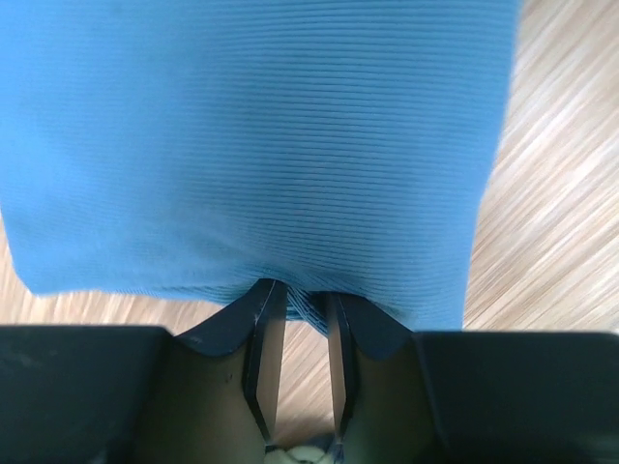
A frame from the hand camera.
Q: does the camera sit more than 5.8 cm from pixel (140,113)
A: yep
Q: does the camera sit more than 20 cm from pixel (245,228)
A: nope
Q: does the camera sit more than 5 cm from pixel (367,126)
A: yep
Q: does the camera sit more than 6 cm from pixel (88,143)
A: yep
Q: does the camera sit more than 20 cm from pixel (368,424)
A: nope
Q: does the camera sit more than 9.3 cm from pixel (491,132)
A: yep
